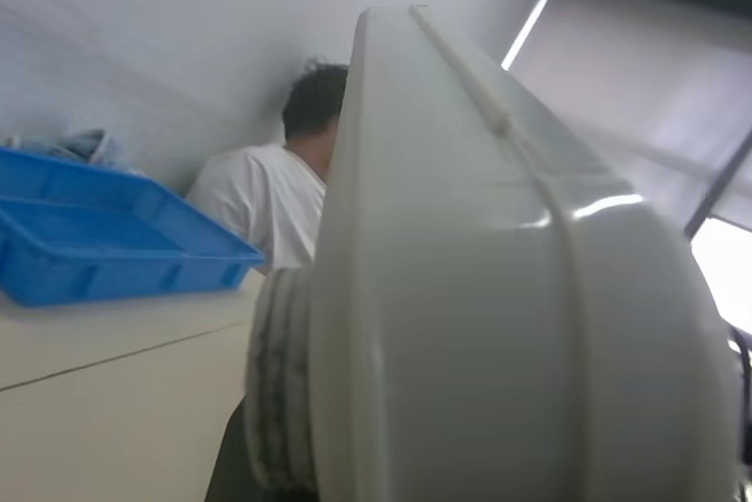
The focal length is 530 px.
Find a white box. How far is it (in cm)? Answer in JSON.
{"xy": [498, 344], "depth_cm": 5.2}
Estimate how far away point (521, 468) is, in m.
0.051
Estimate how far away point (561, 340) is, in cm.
5.3
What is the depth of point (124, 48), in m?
0.766
